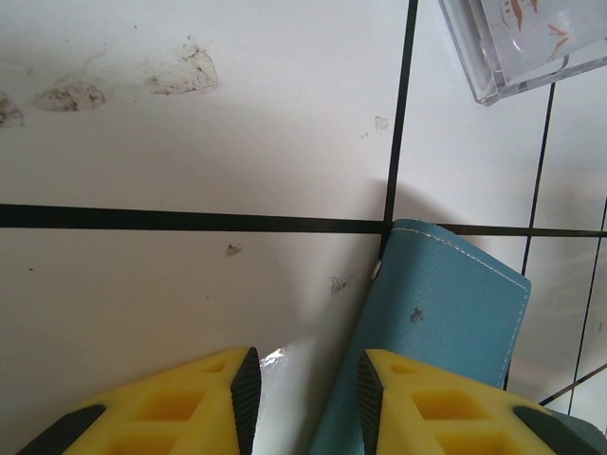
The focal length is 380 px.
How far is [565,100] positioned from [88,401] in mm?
220

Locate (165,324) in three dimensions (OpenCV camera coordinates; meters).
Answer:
(-0.029, 0.020, 0.080)

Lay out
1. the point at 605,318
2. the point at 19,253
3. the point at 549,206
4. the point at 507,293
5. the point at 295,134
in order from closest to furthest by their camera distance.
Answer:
the point at 19,253
the point at 295,134
the point at 507,293
the point at 549,206
the point at 605,318

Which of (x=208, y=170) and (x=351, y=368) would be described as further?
(x=351, y=368)

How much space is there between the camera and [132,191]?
73mm

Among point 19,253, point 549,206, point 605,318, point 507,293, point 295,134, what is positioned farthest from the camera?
point 605,318

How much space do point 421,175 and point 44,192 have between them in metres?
0.103

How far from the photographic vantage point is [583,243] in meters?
0.219

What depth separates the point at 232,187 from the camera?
8.5cm

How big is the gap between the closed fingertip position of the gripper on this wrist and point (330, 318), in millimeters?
18

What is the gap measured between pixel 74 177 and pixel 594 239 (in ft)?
0.896

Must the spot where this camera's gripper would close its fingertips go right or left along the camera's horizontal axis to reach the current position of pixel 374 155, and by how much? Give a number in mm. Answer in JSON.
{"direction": "right", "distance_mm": 20}

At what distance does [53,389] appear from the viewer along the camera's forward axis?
70mm

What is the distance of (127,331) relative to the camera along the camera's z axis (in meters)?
0.076

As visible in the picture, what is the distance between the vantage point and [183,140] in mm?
77

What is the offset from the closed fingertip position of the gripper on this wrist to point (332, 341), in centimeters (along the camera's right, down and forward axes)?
(0.8, -0.1, 1.6)

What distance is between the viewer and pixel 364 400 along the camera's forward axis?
3.46 inches

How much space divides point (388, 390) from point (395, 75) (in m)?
0.086

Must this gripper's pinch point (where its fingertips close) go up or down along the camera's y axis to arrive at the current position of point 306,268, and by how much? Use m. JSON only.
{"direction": "up", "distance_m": 0.024}

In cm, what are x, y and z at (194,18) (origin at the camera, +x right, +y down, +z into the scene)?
(-2.1, -4.3, 7.5)

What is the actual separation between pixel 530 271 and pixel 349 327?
119 mm

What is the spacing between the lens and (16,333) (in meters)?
0.065

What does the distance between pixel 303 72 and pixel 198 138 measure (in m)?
0.032

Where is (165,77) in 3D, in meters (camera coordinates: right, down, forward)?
(-0.027, -0.030, 0.073)

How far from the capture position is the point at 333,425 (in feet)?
0.333

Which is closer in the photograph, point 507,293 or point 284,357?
point 284,357

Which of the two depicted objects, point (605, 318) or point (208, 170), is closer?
point (208, 170)
